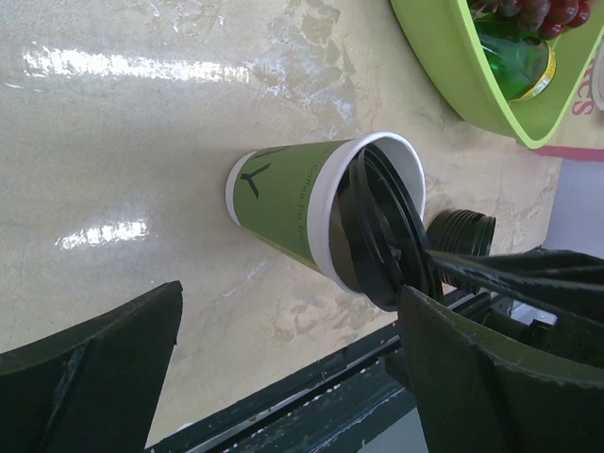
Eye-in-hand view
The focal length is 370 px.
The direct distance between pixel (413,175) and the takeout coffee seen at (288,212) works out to 8 cm.
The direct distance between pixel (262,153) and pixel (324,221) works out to 10 cm.
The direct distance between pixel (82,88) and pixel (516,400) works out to 23 cm.
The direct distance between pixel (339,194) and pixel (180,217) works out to 13 cm.
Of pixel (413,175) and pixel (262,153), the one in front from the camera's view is pixel (413,175).
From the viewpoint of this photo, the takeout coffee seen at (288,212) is 19 cm away.
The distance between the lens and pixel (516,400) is 6 cm.
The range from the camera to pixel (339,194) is 17 cm.
